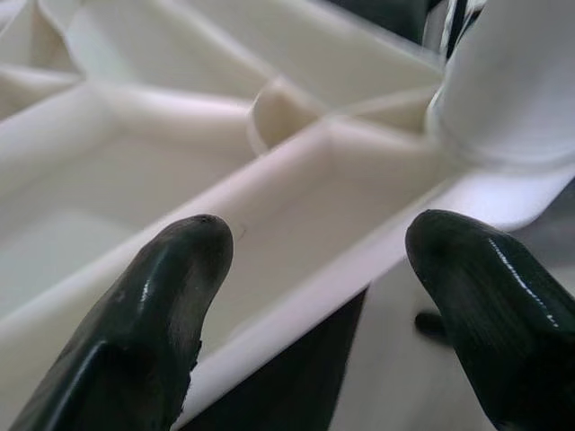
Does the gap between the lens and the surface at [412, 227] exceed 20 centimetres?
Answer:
No
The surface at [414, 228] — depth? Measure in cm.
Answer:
Looking through the camera, the surface at [414, 228] is about 10.1 centimetres away.
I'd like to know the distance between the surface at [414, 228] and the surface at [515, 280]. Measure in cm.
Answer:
A string stretched from the surface at [414, 228] to the surface at [515, 280] would measure 3.9 centimetres.
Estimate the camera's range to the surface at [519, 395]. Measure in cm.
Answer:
The distance between the camera and the surface at [519, 395] comes out to 6.0 centimetres.
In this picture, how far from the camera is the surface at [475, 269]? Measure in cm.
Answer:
From the lens, the surface at [475, 269] is about 7.0 centimetres away.
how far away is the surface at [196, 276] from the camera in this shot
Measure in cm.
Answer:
From the viewpoint of this photo, the surface at [196, 276] is 7.6 centimetres away.
